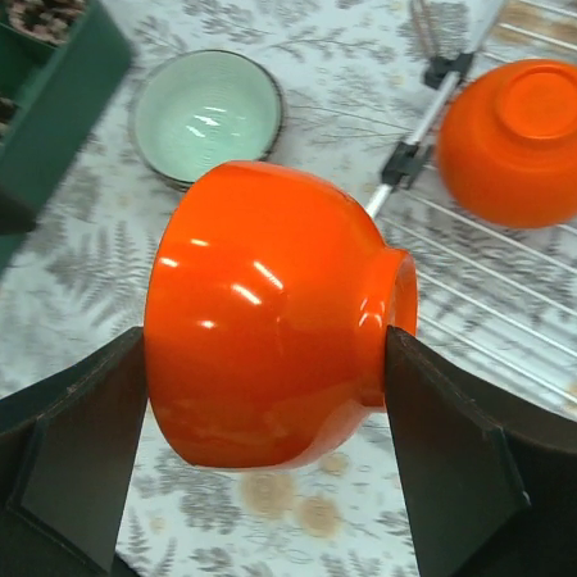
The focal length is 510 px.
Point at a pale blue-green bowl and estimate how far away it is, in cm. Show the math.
Position in the image: (208, 112)
Endpoints: (135, 139), (277, 86)
Size in the image = √((277 − 135)² + (139 − 86)²) = 152 px
Actual size ≈ 11.2 cm
Depth = focal length × actual size / size in the image = 510 × 11.2 / 152 = 37.6 cm
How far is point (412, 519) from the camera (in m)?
0.12
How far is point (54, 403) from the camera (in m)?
0.09
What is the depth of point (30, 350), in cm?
45.3
